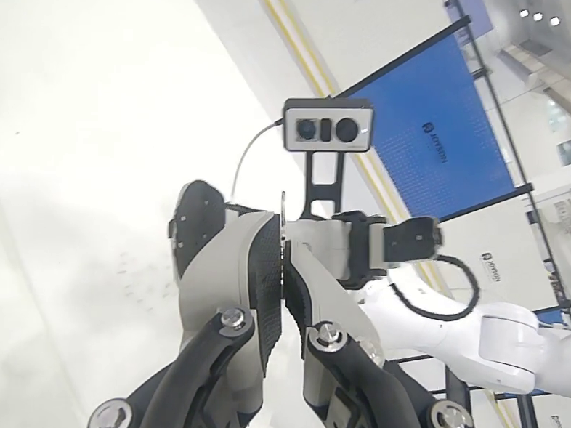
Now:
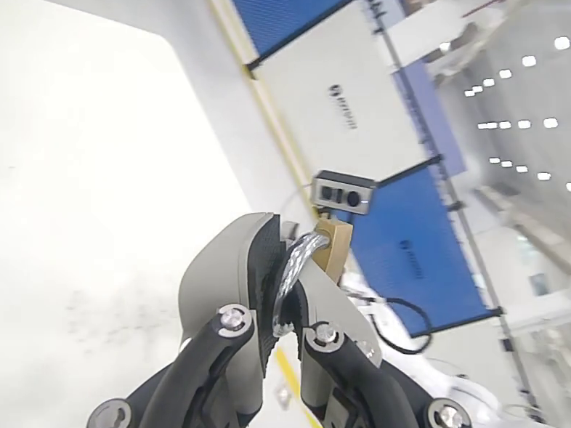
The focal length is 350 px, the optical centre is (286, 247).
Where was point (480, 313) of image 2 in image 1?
[507, 192]
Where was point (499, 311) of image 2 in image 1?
[527, 188]
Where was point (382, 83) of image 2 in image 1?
out of view
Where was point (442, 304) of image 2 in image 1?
[465, 186]
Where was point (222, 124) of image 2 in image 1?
[214, 13]
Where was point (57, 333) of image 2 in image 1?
[117, 299]
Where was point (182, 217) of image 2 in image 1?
[205, 147]
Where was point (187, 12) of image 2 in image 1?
out of view
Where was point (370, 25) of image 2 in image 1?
out of view
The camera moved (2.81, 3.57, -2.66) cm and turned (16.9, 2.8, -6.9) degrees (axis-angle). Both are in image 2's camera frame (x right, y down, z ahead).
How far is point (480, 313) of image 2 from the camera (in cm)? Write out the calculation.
In image 1: (507, 192)
Lens distortion: small
With the camera's turn undone = (507, 192) rotated by (-16.9, -2.8, 6.9) degrees = (484, 321)
Shift in y = 321 - 313 = 8 px, too small to triangulate
Depth by eye ≈ 299.0 cm
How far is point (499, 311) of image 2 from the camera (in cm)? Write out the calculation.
In image 1: (527, 188)
Lens distortion: too large to triangulate
Depth by eye ≈ 292.2 cm
